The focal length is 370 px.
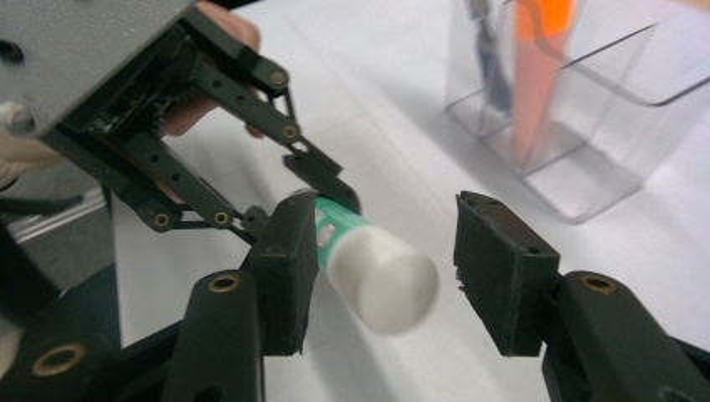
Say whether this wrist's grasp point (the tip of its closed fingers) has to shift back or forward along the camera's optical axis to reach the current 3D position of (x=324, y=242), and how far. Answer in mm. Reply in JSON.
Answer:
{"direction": "forward", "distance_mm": 18}

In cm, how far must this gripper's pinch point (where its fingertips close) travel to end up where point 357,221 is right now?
2.3

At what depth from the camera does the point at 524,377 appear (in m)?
0.164

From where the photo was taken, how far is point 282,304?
0.067 m

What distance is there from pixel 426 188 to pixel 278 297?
181 millimetres

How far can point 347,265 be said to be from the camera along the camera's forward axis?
11.5 cm

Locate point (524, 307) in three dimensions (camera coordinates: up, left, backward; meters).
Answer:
(-0.022, -0.035, -0.074)

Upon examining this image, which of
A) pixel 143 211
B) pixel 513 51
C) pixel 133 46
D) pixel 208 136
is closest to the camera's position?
pixel 133 46

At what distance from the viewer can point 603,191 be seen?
7.34 inches

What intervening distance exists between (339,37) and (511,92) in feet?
0.699

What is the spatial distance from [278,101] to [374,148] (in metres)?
0.103

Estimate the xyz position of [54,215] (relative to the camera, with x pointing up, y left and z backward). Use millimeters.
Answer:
(-48, 954, -1148)

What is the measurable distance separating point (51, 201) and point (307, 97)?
4.175ft

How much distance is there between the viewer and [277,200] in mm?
247

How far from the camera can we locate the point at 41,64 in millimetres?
105

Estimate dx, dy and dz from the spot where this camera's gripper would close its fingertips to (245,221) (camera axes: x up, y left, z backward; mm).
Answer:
(-2, 53, -36)

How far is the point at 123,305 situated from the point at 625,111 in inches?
10.78

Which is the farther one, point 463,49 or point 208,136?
point 208,136

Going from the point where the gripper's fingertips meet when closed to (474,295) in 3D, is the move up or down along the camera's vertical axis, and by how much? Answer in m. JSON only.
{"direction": "down", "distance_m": 0.018}

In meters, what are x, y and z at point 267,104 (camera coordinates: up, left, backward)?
(0.039, 0.036, -0.148)

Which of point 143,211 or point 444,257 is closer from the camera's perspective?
point 143,211

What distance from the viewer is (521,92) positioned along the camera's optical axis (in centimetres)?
19.3

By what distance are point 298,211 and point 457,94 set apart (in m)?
0.202

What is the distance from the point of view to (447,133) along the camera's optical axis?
10.33 inches

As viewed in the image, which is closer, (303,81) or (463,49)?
(463,49)

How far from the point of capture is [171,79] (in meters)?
0.136

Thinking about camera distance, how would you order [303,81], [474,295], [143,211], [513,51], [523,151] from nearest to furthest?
[474,295]
[143,211]
[513,51]
[523,151]
[303,81]
